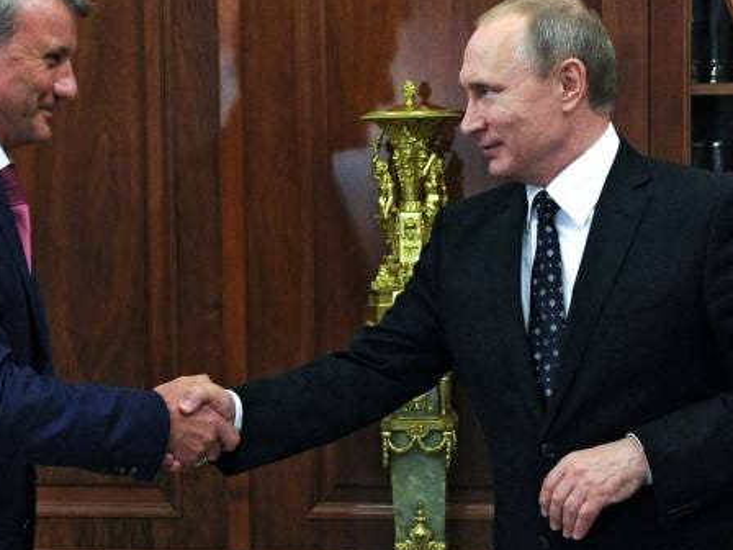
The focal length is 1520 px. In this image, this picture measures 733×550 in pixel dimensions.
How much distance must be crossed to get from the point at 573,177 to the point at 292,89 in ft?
4.99

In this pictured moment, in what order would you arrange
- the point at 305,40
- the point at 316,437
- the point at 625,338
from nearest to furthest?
the point at 625,338, the point at 316,437, the point at 305,40

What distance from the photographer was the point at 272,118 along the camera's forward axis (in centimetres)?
383

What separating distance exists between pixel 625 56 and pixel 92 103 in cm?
134

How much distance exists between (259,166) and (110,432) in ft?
5.39

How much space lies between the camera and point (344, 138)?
3816 mm

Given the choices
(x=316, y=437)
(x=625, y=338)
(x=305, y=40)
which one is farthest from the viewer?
(x=305, y=40)

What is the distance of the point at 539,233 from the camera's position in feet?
7.92

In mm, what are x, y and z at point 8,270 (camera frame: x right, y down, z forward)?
(-535, -6, 2259)

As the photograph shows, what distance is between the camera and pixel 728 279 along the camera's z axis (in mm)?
2246

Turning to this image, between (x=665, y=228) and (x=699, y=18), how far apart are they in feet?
5.00

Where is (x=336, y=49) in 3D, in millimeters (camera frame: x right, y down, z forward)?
(-76, -564, 3810)

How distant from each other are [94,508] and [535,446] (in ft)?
6.37

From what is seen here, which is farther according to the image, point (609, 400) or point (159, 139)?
point (159, 139)

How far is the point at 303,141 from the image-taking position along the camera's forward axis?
3824 mm

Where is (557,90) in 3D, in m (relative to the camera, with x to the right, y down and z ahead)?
(0.30, -0.29, 2.44)

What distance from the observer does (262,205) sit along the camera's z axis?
12.7 ft

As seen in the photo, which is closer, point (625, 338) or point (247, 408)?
point (625, 338)

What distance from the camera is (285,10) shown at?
12.5ft

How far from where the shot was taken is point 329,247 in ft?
12.7

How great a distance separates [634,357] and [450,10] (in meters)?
1.69

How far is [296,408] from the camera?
8.93 ft
